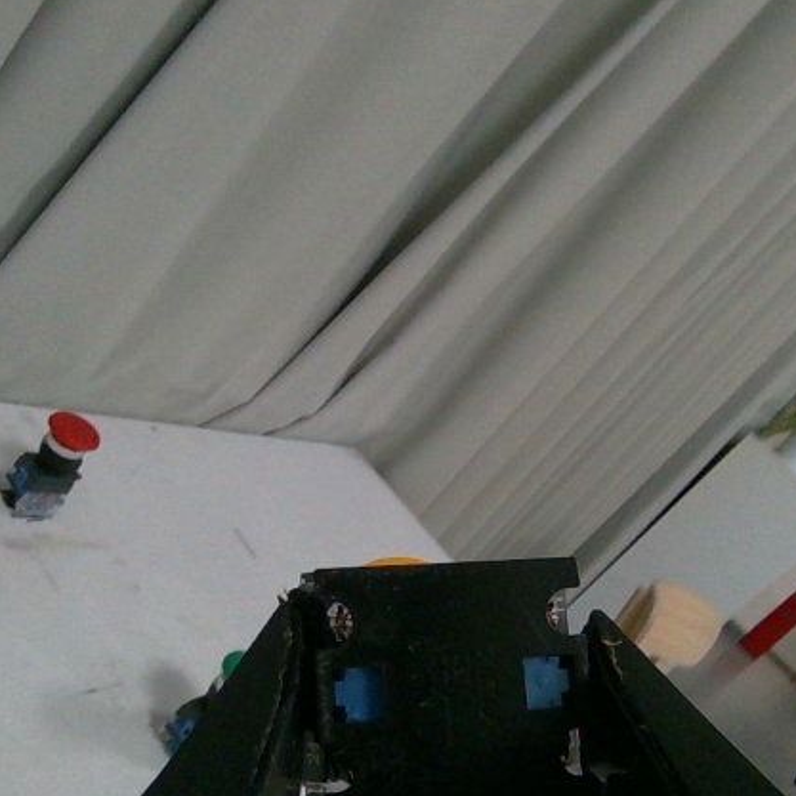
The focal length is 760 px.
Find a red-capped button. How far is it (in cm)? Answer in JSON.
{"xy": [71, 430], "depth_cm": 52.6}
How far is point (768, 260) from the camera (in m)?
1.276
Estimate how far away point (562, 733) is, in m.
0.088
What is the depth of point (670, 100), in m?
0.772
